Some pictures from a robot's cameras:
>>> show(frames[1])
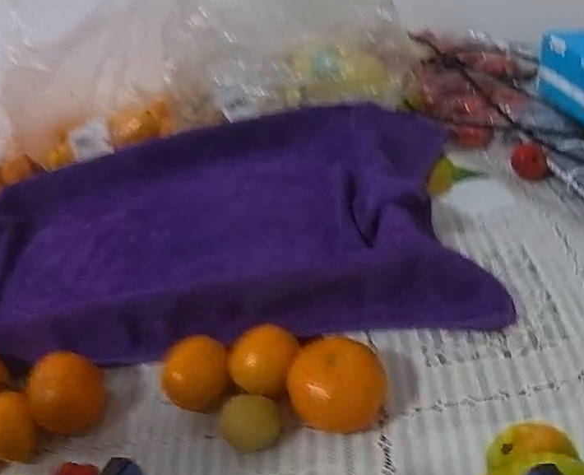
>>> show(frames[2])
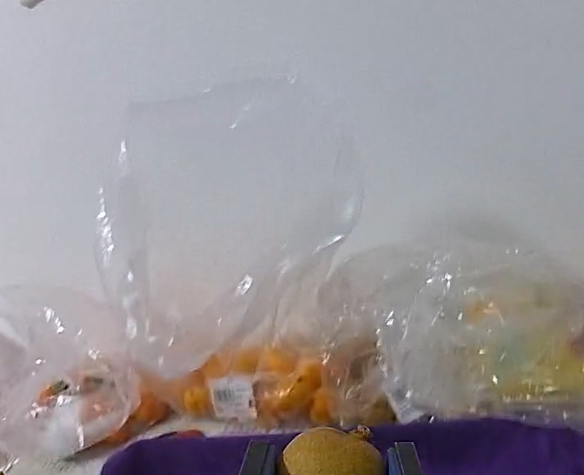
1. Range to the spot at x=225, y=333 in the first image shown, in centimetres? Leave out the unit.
25.1
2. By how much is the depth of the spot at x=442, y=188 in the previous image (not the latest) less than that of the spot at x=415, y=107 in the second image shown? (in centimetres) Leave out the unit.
10.1
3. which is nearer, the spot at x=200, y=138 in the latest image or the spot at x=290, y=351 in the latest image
spot at x=200, y=138 in the latest image
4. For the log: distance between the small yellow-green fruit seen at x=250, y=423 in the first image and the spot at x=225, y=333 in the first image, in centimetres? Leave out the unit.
6.1
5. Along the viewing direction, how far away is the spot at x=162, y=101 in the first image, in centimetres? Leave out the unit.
48.4
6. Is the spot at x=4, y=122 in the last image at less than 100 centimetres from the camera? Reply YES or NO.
YES
